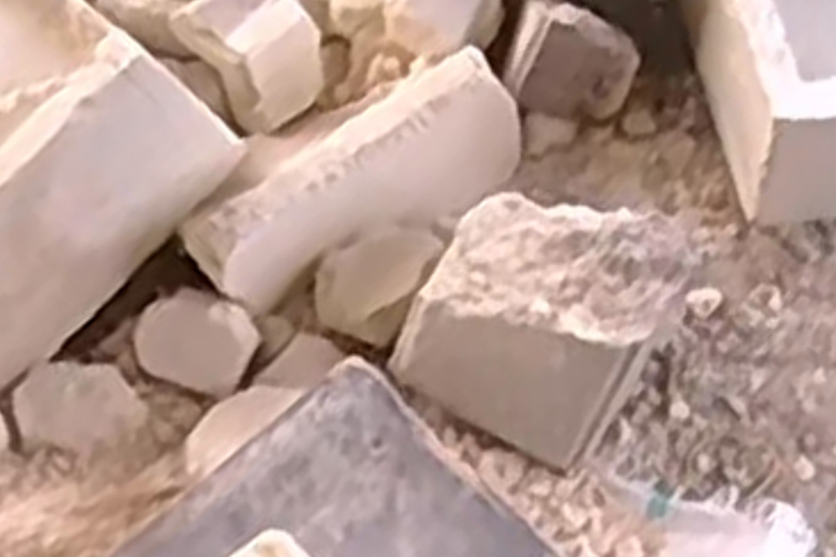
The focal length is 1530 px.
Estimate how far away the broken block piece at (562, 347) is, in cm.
73.1
